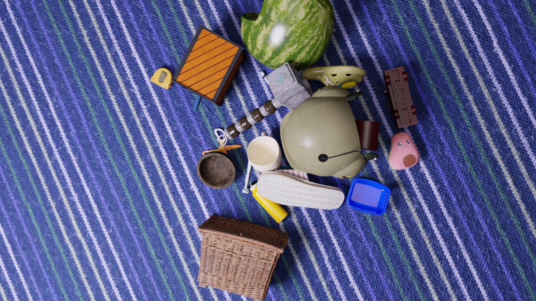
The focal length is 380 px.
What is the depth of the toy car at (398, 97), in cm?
112.0
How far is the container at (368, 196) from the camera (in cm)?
113.2
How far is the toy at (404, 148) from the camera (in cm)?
112.5
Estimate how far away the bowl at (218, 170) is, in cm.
117.4
